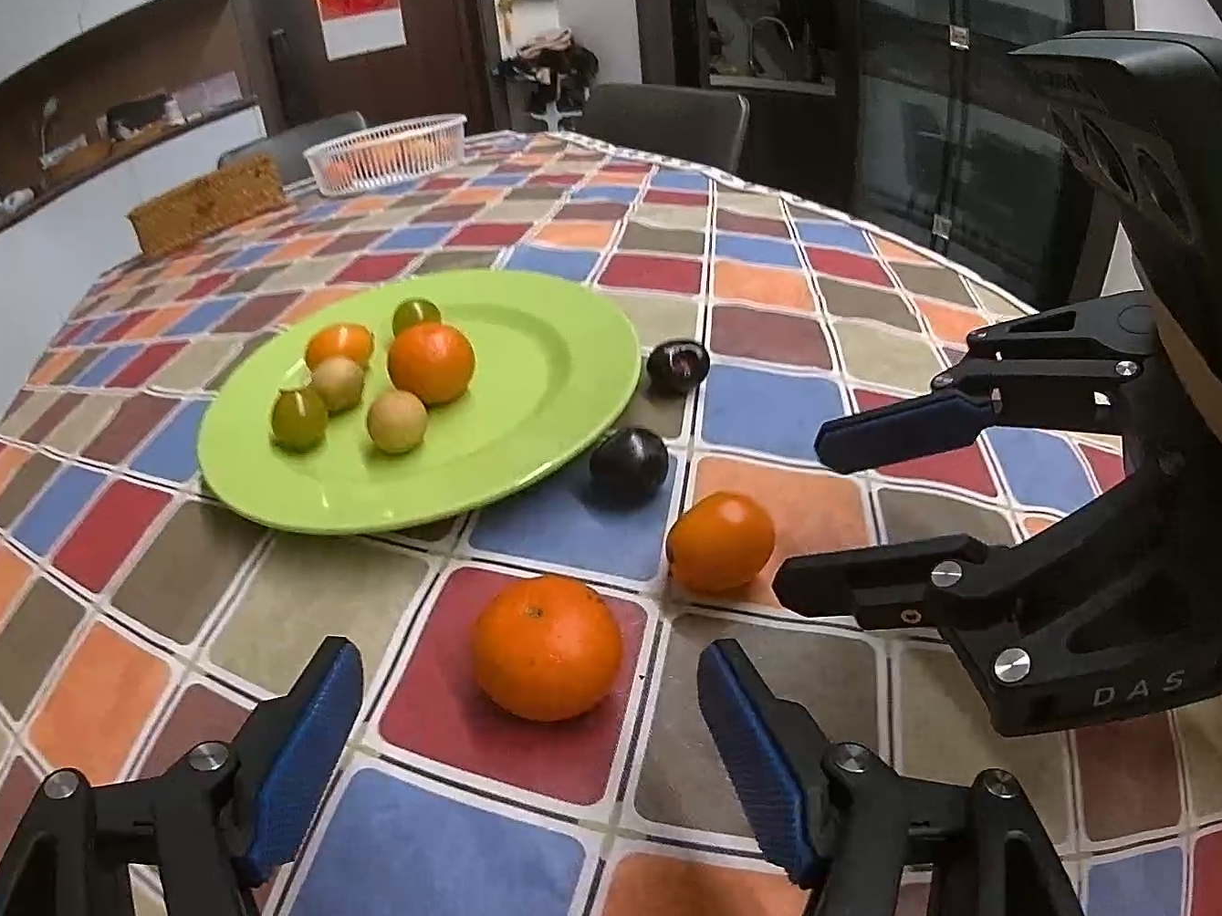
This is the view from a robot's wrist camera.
**Question:** What depth does the camera see the orange at <548, 639> at?
[A] 9.2 cm
[B] 6.4 cm
[C] 13.2 cm
**Answer:** C

**Question:** teleop here, will the orange at <548, 639> fit between the pads at 7 cm open?
[A] No
[B] Yes
**Answer:** B

**Question:** For my depth test, please say which of the green plate at <558, 359> and the wicker box at <244, 190> is the farther object.
[A] the green plate
[B] the wicker box
**Answer:** B

**Question:** What's the as-the-crow-flies distance from the green plate at <558, 359> to the wicker box at <244, 190>?
[A] 73.7 cm
[B] 43.7 cm
**Answer:** A

